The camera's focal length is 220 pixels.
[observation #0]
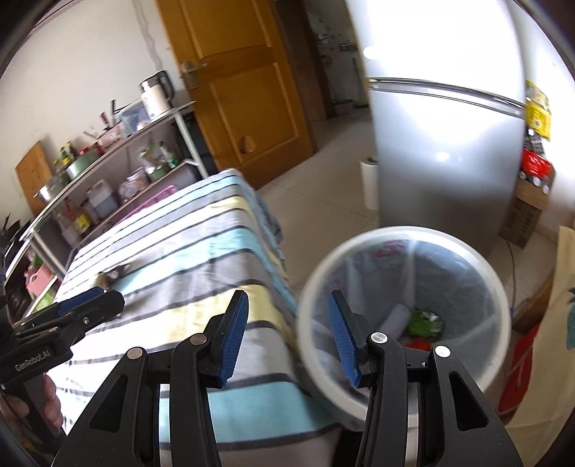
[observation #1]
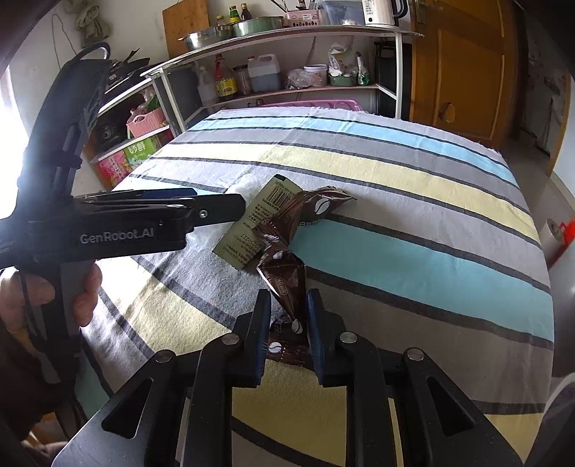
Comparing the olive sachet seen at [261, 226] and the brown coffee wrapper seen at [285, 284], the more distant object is the olive sachet.
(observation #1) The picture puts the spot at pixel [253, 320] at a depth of 3.6 inches.
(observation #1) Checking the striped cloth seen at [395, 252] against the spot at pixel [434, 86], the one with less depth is the striped cloth seen at [395, 252].
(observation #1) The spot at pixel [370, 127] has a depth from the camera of 10.5 inches.
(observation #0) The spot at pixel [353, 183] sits 49.3 inches from the camera.
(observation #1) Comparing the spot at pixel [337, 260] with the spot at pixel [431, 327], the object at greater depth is the spot at pixel [337, 260].
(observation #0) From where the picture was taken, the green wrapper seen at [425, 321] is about 11.7 inches away.
